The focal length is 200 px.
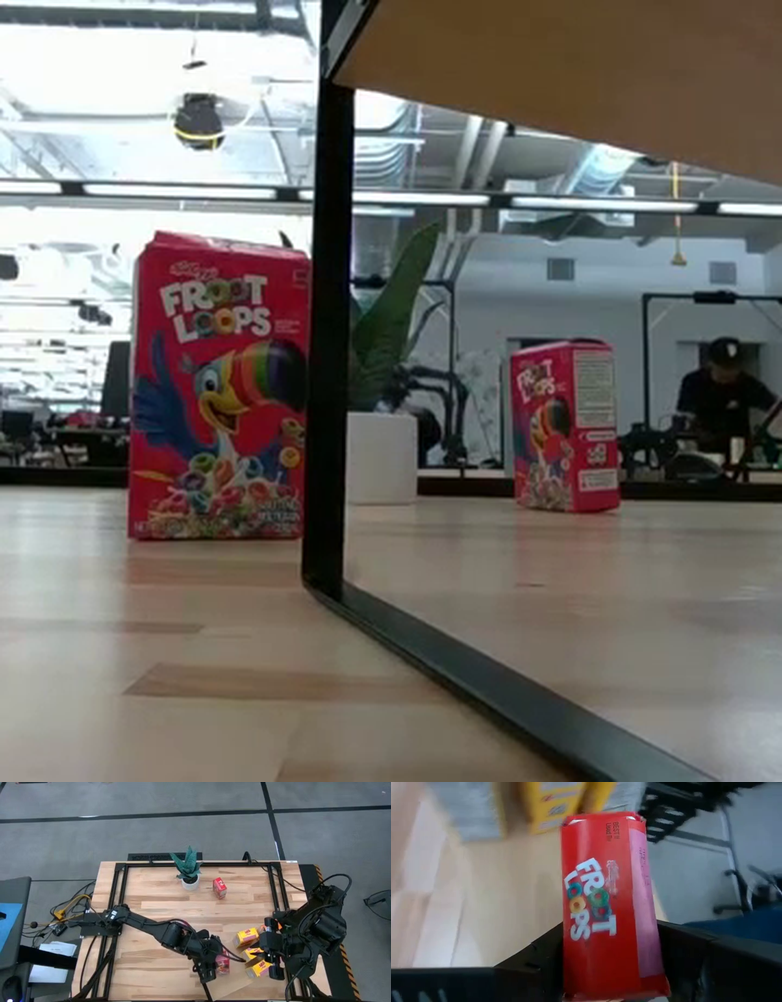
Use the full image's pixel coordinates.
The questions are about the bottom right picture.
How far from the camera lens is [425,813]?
0.310 meters

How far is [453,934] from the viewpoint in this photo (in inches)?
12.02

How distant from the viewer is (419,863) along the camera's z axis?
293 millimetres

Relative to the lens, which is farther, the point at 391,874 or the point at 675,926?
the point at 391,874

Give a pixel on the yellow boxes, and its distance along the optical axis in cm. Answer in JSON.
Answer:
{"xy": [556, 804], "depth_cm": 17.9}

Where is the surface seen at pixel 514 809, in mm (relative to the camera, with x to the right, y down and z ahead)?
(-78, -90, 209)

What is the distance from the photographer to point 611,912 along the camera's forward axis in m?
0.077

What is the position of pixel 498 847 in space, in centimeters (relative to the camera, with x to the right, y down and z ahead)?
(-8.9, -4.5, 19.5)

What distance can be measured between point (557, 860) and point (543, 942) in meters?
0.147

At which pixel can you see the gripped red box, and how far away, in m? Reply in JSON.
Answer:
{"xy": [608, 898], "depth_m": 0.078}

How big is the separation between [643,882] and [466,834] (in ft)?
0.564

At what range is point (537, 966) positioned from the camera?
62mm

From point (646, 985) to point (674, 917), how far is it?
150.4 cm

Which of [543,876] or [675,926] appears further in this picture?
[543,876]

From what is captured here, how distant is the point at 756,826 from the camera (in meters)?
2.055

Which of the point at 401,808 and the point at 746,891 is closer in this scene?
the point at 401,808

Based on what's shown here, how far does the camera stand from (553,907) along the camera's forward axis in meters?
0.202

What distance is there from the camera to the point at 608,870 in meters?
0.080

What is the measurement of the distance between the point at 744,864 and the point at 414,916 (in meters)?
2.337
